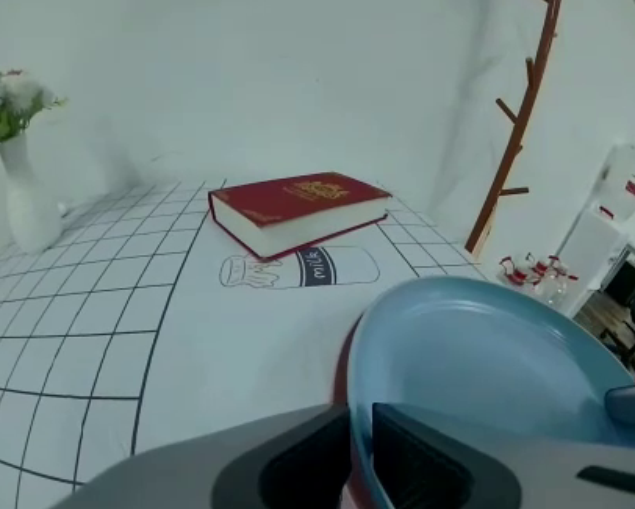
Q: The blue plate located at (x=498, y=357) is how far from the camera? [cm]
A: roughly 14.3 centimetres
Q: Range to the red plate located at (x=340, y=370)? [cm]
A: roughly 17.3 centimetres
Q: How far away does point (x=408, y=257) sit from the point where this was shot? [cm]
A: roughly 32.2 centimetres
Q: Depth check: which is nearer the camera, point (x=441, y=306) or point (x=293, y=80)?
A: point (x=441, y=306)
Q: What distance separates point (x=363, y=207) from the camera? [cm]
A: roughly 37.9 centimetres
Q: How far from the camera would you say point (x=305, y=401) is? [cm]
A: roughly 15.0 centimetres
